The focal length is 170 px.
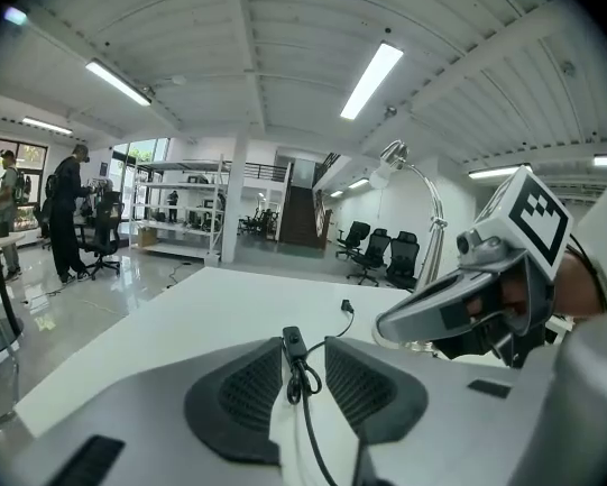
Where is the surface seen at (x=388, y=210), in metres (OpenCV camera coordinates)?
(2.115, -0.834, 3.953)

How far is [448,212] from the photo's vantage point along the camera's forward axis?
8.678 ft

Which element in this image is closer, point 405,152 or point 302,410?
point 302,410

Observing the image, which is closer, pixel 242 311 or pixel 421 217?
pixel 242 311

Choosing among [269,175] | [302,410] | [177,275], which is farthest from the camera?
[269,175]

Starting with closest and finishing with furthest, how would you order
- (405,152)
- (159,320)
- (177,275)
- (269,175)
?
(159,320)
(405,152)
(177,275)
(269,175)

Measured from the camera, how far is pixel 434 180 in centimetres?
259.7

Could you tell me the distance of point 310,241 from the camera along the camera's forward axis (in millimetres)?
5214

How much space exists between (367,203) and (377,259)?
2.48 m

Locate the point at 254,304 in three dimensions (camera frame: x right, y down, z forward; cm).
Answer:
(-11.5, 14.3, 36.7)

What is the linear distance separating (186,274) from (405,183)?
457.1 centimetres

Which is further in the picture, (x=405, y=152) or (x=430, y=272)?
(x=405, y=152)

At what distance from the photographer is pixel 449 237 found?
2.70m

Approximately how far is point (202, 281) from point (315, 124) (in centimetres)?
327.0

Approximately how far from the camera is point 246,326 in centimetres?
28.8

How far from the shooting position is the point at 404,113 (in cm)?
173.9

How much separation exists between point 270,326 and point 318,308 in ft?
0.45

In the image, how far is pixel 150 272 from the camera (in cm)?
193.4

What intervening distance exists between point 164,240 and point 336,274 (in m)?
3.84

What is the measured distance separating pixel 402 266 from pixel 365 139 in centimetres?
244.6

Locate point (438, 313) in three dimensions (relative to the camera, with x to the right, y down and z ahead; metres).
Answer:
(0.106, 0.054, 0.106)

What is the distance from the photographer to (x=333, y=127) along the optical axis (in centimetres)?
276.3

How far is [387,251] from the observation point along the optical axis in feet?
11.79
